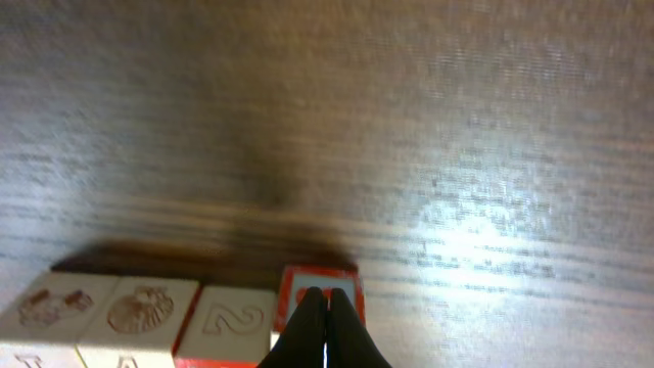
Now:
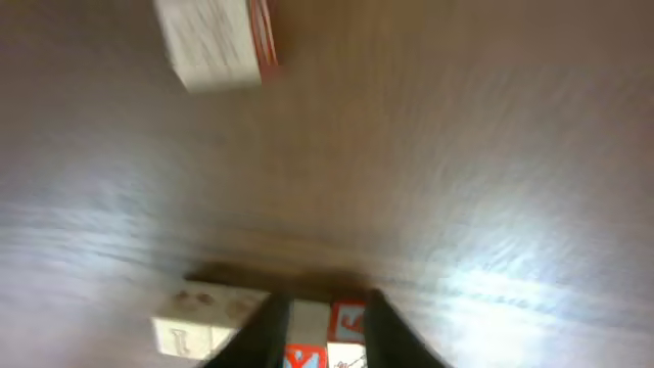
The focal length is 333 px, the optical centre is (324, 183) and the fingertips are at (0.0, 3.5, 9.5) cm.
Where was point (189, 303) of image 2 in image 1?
[49, 309]
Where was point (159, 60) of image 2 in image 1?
out of view
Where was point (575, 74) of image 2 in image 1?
out of view
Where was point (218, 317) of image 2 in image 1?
[91, 329]
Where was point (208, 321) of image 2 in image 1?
[74, 338]
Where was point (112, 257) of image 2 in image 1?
out of view
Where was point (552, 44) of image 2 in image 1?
out of view
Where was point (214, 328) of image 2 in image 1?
[82, 349]
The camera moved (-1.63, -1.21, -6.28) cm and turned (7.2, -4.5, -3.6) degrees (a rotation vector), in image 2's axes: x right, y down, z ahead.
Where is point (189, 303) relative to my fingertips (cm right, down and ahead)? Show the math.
Match in image 1: (49, 309)
Lens distortion: small
Without the rotation = (49, 309) rotated by (-7.2, 4.5, 3.6) degrees = (69, 333)
Shift in x = 69 - 189 = -120 px
Pixels from centre = 69 - 324 = -255 px
Depth = (focal length * move right - pixels from centre * move ahead) / shift = (333 * (-1.63) - (-255) * (-6.28)) / (-120) = (-542.79 - 1601.4) / (-120) = -2144.19 / (-120) = 17.9 cm
Right of the camera = (x - centre x) * depth / focal length = (189 - 324) * 17.9 / 333 = -7.3 cm
Down from the camera = (y - centre y) * depth / focal length = (303 - 183) * 17.9 / 333 = 6.5 cm
Offset = (right, down, depth) - fingertips = (-7.3, 6.5, 17.9) - (0.0, 3.5, 9.5) = (-7.3, 3.0, 8.4) cm
Would the fingertips close on that exact spot? no
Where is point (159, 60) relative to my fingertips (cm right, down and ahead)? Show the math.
Match in image 1: out of view, so can't triangulate
Estimated depth ≈ 14.5 cm
Right of the camera = (x - centre x) * depth / focal length = (159 - 324) * 14.5 / 333 = -7.2 cm
Down from the camera = (y - centre y) * depth / focal length = (60 - 183) * 14.5 / 333 = -5.4 cm
Offset = (right, down, depth) - fingertips = (-7.2, -5.4, 14.5) - (0.0, 3.5, 9.5) = (-7.2, -8.9, 5.0) cm
Would the fingertips close on that exact spot? no
